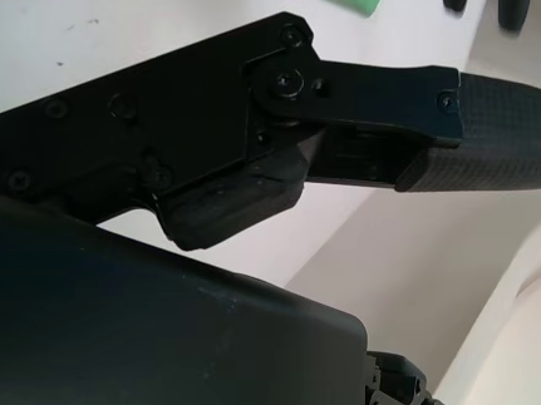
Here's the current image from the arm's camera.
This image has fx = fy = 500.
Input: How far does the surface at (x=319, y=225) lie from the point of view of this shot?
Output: 789 mm.
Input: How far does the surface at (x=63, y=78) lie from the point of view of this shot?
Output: 296 mm.
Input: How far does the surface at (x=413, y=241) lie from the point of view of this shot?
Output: 880 mm.
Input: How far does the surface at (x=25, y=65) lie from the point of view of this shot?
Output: 276 mm.
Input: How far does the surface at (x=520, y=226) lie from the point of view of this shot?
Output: 879 mm.
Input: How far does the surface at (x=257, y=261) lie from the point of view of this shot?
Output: 663 mm.
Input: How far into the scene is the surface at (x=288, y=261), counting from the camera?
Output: 763 mm.
